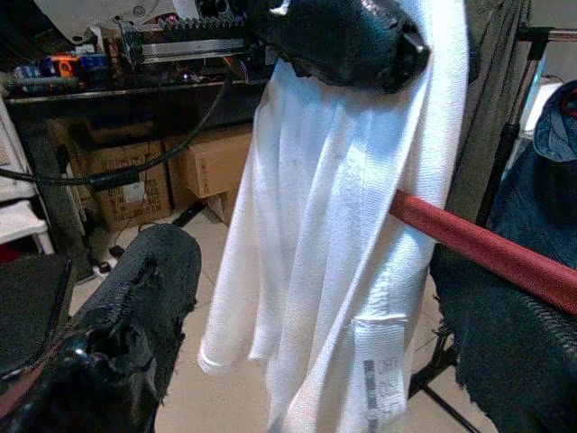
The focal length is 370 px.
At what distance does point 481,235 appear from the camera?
0.088 meters

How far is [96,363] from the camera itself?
56mm

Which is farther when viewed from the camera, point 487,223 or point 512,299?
point 487,223

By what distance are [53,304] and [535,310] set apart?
0.944 metres

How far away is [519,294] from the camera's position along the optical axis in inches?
2.68

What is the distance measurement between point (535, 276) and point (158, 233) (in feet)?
0.293

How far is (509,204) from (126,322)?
896 mm

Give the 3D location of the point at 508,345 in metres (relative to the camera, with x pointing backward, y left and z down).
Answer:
(-0.067, -0.041, 0.025)

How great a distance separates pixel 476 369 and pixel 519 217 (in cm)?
83.1

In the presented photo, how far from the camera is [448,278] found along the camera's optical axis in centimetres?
8.8

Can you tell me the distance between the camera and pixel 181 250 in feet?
0.296

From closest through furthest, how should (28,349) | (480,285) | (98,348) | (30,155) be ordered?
(98,348) < (480,285) < (28,349) < (30,155)

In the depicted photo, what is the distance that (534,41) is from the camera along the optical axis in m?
0.659

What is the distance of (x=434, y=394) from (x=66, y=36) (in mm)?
1024

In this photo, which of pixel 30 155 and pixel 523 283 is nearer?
pixel 523 283

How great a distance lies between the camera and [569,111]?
0.689 m

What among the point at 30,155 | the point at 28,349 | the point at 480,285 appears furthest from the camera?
the point at 30,155

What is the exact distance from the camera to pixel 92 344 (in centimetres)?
5.6

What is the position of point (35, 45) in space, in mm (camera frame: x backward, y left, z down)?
(-197, 139, -91)

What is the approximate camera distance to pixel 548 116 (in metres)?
0.702

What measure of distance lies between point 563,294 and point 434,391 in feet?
3.299

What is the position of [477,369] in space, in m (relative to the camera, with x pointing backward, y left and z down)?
(-0.075, -0.040, 0.033)

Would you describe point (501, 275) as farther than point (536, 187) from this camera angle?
No
